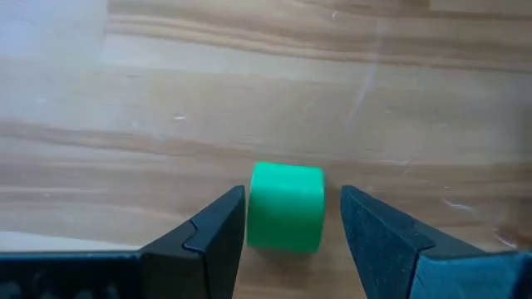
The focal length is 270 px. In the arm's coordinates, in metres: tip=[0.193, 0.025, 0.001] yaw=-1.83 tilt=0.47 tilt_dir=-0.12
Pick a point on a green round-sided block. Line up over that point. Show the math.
Green round-sided block: at (287, 193)
Where the gripper would land: (297, 195)
Error right in the picture: about -0.004 m
Error up in the picture: about 0.001 m
Picture right, in the arm's axes = (cos(yaw), sin(yaw)) = (cos(-1.83), sin(-1.83)) = (-0.256, -0.967)
Picture up, in the arm's axes = (-sin(yaw), cos(yaw)) = (0.967, -0.256)
Move = error right * picture right + error up * picture up = -0.004 * (-0.256, -0.967) + 0.001 * (0.967, -0.256) = (0.002, 0.004) m
Target = tip + move = (0.193, 0.025) + (0.002, 0.004) = (0.195, 0.029) m
Length of the move = sqrt(0.002^2 + 0.004^2) = 0.004 m
Lined up before the move (within 0.02 m)? 0.004 < 0.02, so yes
